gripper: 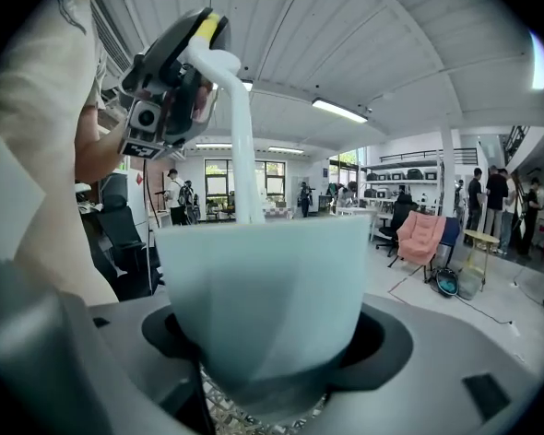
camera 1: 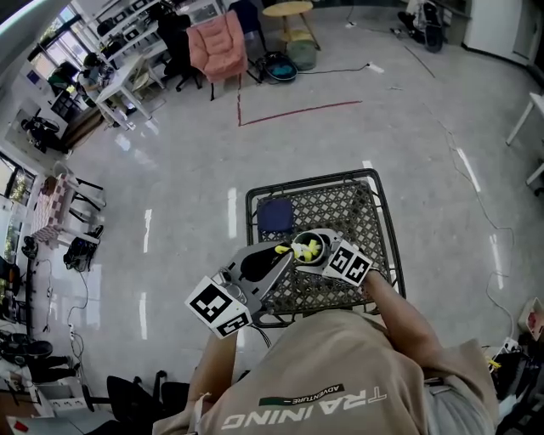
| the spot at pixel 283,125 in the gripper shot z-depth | 315 centimetres |
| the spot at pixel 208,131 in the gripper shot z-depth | 321 centimetres |
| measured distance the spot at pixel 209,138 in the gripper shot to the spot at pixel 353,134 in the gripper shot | 419 centimetres |
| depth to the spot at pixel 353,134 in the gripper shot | 312 centimetres |
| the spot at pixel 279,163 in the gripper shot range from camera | 538 centimetres |
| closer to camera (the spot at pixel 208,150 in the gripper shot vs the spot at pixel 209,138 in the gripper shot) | the spot at pixel 209,138 in the gripper shot |
